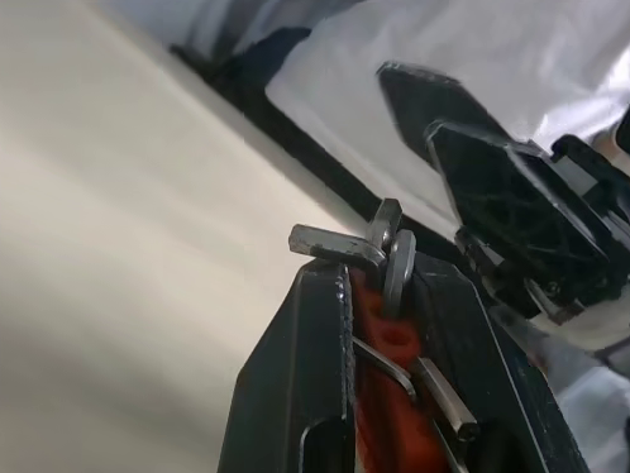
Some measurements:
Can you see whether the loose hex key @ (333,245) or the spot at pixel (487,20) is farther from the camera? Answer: spot at pixel (487,20)
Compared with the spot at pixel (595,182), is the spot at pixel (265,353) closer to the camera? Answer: Yep
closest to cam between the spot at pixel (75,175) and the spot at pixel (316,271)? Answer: spot at pixel (316,271)
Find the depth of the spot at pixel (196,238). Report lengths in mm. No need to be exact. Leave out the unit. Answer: 307
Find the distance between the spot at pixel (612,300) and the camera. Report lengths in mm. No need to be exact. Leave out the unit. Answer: 170
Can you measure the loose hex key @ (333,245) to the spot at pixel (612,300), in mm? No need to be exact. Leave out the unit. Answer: 131
